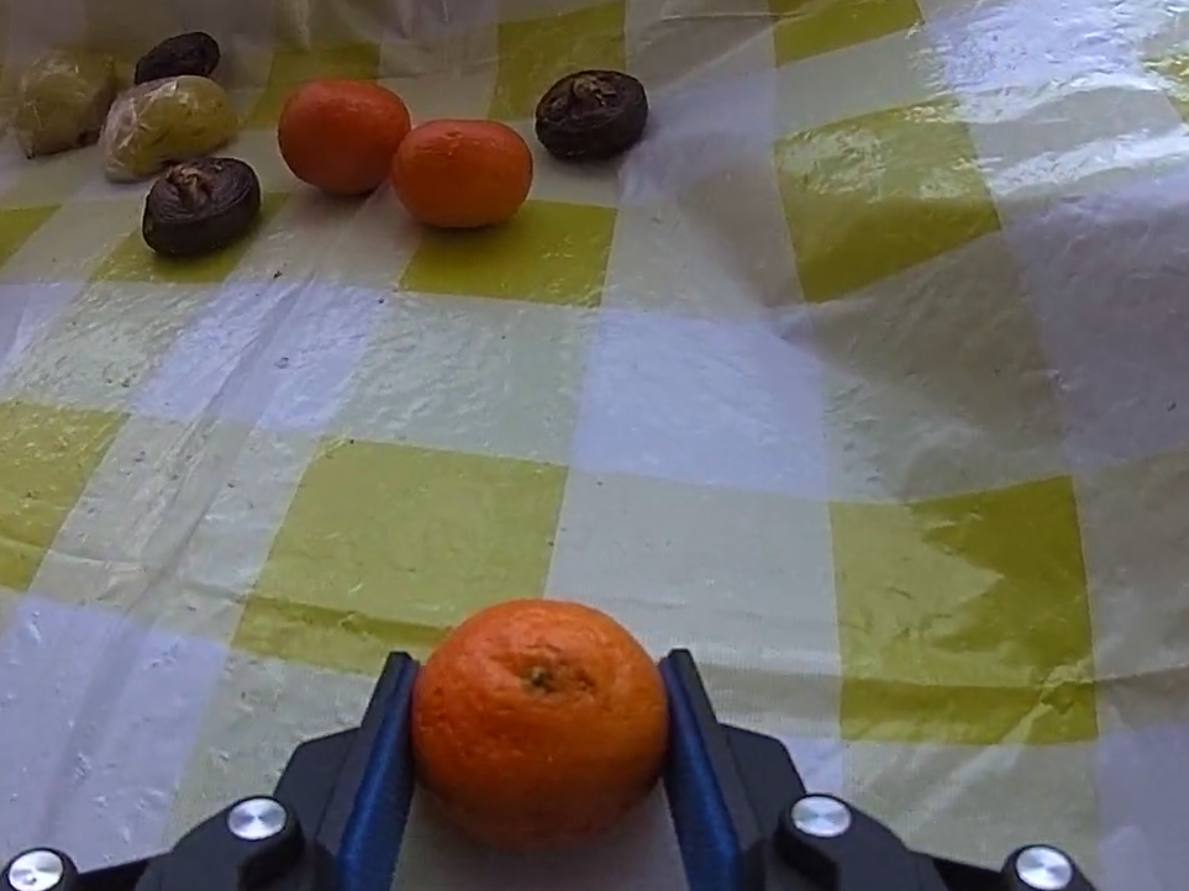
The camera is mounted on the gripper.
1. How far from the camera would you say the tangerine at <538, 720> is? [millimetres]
The camera is 96 millimetres from the tangerine at <538, 720>.
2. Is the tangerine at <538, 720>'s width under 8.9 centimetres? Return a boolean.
True
